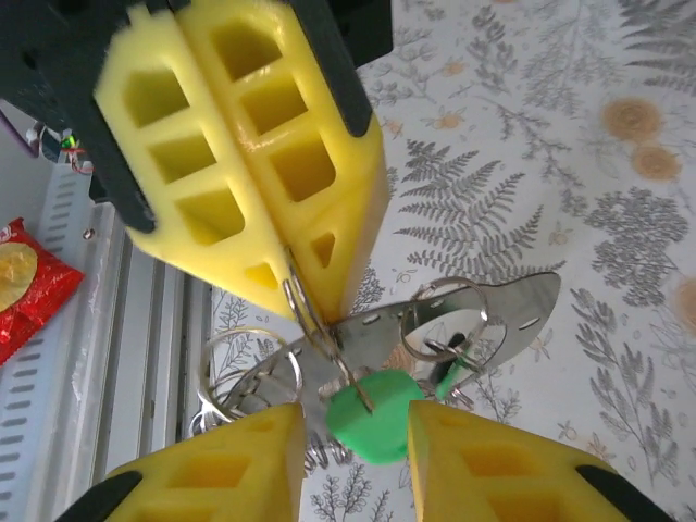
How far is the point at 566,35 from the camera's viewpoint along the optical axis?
0.35m

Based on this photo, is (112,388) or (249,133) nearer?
(249,133)

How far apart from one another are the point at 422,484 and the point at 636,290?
240 millimetres

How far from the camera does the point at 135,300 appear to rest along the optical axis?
0.31m

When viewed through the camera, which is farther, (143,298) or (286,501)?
(143,298)

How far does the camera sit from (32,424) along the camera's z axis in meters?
0.28

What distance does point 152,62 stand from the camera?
0.247 feet

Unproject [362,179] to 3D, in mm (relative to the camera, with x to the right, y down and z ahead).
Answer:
(2, -15, 79)

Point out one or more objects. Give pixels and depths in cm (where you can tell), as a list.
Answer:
- thin wire ring (296, 295)
- keyring (532, 310)
- keys (376, 418): 9.9 cm

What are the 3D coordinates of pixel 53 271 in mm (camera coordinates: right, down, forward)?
(-219, 8, 309)

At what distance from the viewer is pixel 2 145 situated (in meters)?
0.41

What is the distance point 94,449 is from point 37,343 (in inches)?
3.84

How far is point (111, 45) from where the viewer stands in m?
0.08

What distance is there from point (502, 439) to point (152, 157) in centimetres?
7.9

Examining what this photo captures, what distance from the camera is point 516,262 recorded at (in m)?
0.28

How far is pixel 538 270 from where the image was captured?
271 millimetres

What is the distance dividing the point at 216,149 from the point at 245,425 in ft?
0.17

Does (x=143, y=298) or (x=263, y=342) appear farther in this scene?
(x=143, y=298)
